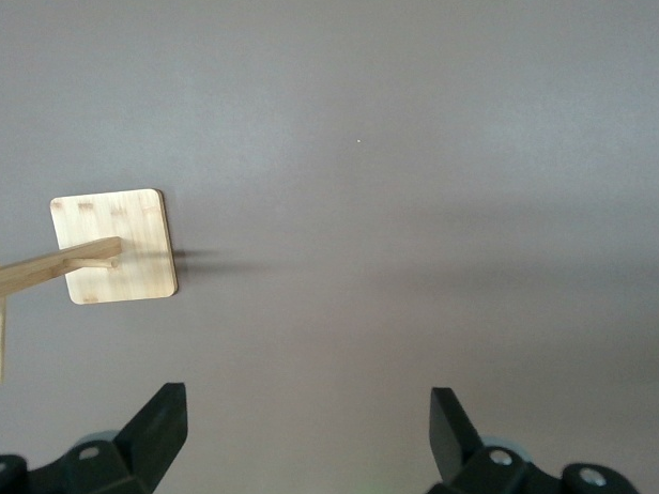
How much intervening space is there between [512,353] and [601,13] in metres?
0.490

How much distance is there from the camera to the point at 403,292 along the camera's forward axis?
620mm

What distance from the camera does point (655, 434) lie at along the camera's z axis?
0.651m

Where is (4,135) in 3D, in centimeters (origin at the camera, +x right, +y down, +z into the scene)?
(-46.1, -15.9, 59.3)

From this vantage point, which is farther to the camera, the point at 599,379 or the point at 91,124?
the point at 599,379

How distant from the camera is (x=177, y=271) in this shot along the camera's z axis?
2.040 ft

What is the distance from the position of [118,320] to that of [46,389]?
0.174 m

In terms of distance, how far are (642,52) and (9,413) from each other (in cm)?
108.7

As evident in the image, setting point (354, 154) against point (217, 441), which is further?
point (217, 441)

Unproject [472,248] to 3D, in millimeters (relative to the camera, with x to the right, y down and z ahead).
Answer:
(210, 2, 606)

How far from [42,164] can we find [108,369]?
0.324m

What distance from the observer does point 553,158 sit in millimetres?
582

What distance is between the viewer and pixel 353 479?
0.676m

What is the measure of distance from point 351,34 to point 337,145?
5.81 inches

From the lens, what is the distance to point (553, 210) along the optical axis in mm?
594

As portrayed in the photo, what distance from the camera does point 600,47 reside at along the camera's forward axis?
0.556 meters

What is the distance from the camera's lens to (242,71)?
571 mm

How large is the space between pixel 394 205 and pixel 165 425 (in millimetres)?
502

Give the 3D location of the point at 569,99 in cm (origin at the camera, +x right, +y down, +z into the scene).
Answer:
(33.3, -20.4, 56.8)

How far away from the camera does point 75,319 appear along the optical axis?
639 mm
